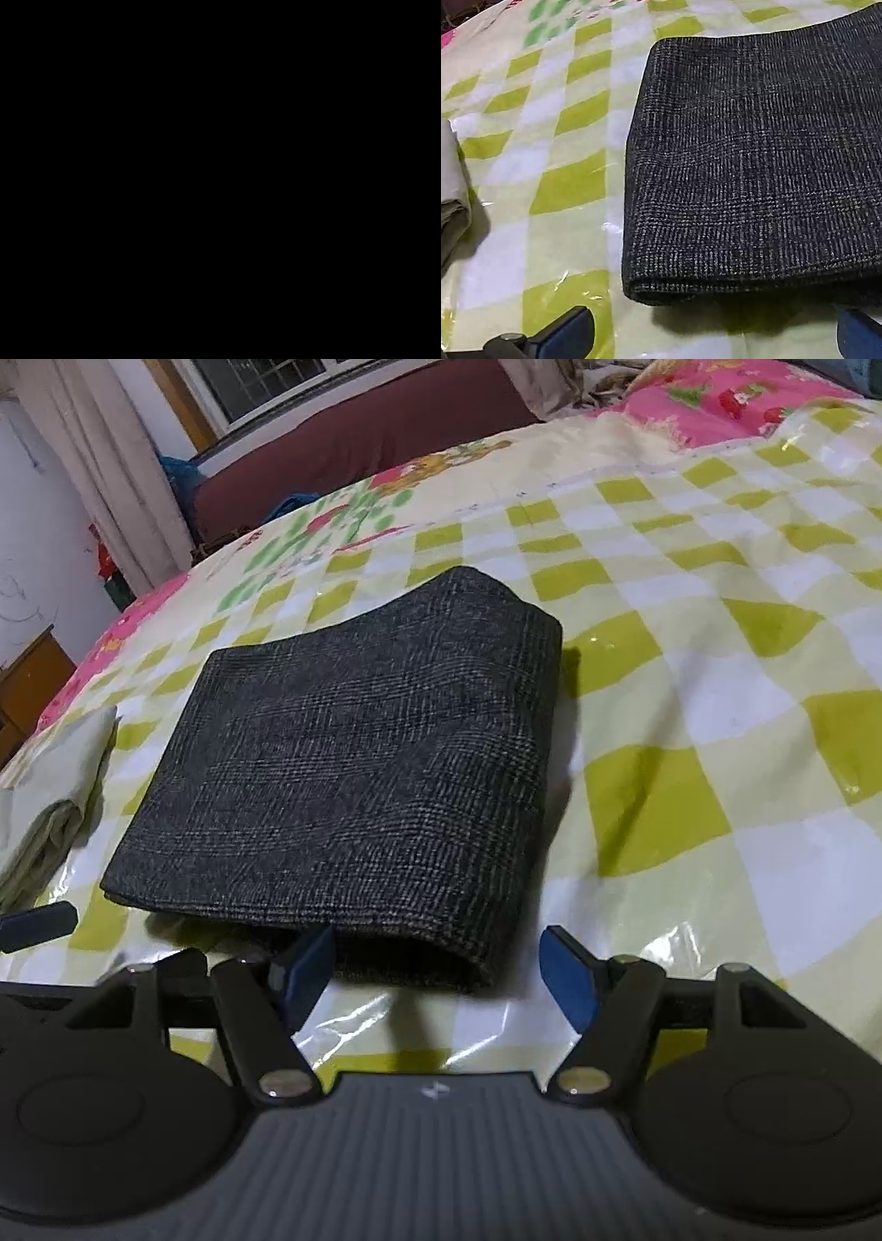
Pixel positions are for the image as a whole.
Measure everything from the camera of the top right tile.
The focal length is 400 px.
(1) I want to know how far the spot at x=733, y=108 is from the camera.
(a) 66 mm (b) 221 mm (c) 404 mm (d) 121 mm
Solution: b
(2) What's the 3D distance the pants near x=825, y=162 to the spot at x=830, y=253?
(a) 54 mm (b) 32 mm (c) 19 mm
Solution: a
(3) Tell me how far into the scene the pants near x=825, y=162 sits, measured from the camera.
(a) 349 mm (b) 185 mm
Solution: b
